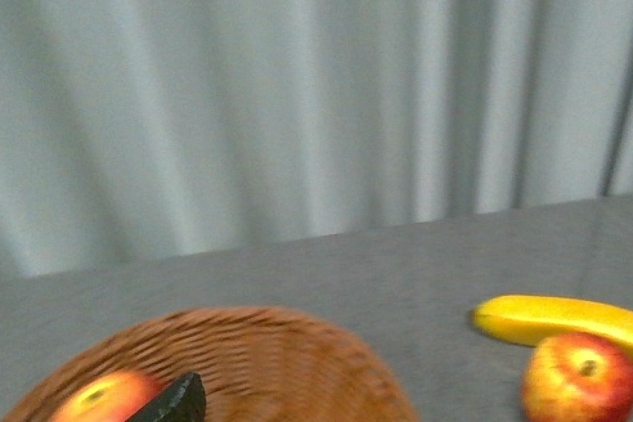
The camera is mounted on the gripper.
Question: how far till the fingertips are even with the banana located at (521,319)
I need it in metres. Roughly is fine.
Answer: around 0.26 m

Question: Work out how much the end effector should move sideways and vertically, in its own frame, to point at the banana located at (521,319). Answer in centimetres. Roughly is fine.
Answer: 12 cm to the right, 17 cm down

